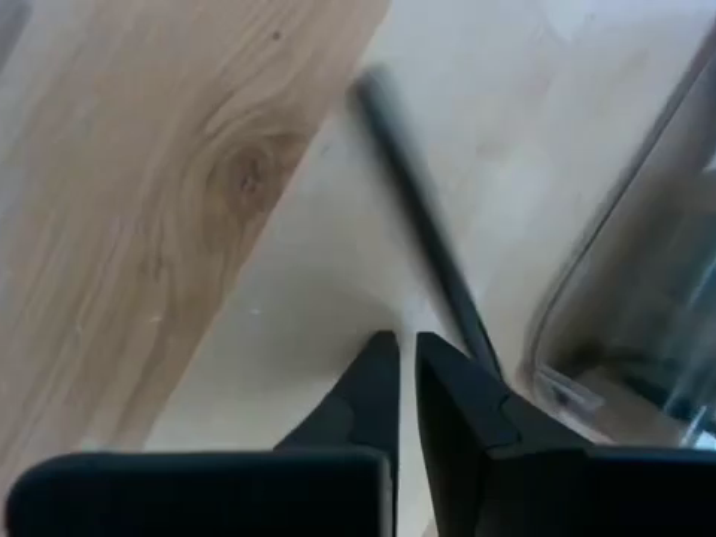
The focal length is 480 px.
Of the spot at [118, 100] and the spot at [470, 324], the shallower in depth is the spot at [118, 100].
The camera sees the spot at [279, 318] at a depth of 9.3cm.
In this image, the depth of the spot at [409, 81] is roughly 9.2cm.
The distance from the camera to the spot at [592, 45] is 11.2cm.
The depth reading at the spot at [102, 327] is 7.8cm.
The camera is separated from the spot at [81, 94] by 6.8cm.
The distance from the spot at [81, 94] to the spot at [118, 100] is 0.5cm.
